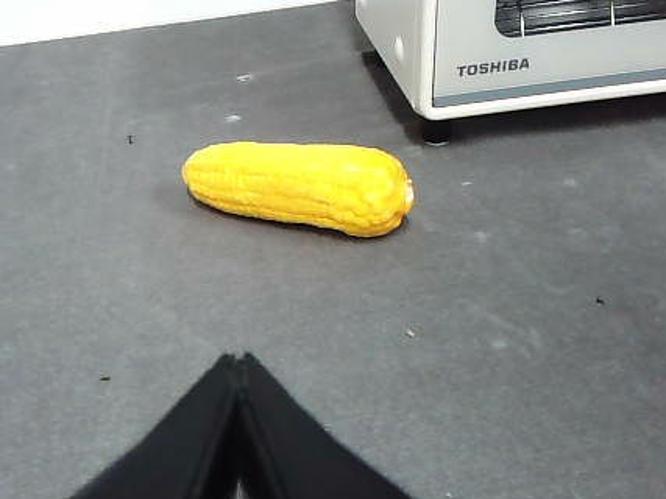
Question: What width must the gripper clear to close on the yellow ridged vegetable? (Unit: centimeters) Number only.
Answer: 4.3

